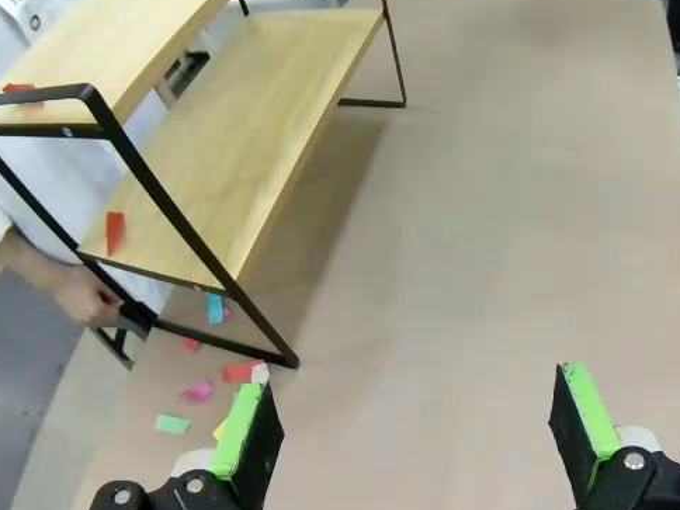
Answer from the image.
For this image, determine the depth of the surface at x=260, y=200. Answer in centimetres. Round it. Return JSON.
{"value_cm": 44}
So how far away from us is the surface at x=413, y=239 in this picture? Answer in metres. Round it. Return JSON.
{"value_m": 0.57}
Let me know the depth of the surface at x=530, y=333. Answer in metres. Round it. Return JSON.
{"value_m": 0.47}
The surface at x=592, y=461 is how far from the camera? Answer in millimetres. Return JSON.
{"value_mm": 94}
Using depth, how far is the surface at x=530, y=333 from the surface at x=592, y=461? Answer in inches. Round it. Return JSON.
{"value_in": 16}
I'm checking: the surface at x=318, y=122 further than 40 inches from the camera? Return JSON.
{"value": false}
